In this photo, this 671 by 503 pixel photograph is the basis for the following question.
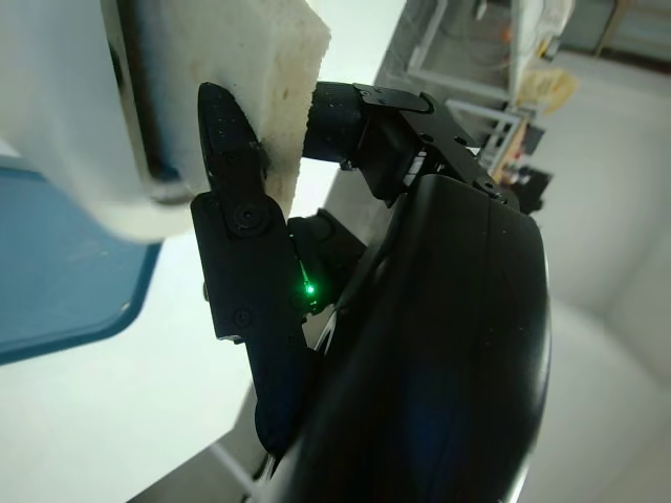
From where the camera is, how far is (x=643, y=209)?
11.018 feet

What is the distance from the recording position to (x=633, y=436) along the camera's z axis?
2.843 m

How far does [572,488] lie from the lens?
2.950 meters

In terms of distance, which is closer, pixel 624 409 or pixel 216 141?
pixel 216 141

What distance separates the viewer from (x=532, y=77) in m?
1.595

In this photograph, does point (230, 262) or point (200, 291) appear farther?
point (200, 291)

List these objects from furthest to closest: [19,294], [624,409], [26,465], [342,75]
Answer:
[624,409] → [342,75] → [26,465] → [19,294]

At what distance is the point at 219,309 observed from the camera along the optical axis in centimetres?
7.1

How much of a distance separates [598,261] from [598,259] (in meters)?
0.024

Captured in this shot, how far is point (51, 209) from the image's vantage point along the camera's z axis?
24.8 centimetres

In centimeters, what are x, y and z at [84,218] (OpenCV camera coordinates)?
(-20.7, -2.4, 27.1)

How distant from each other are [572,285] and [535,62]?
3.230m

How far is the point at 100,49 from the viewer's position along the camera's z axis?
0.330 ft

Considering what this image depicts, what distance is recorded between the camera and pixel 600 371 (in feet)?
9.791

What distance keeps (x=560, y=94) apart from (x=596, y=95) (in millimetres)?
2929

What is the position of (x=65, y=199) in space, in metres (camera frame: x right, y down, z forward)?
(-0.209, -0.037, 0.252)

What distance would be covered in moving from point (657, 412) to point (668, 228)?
1879 millimetres

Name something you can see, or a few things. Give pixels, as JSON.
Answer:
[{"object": "bread slice", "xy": [225, 63]}]
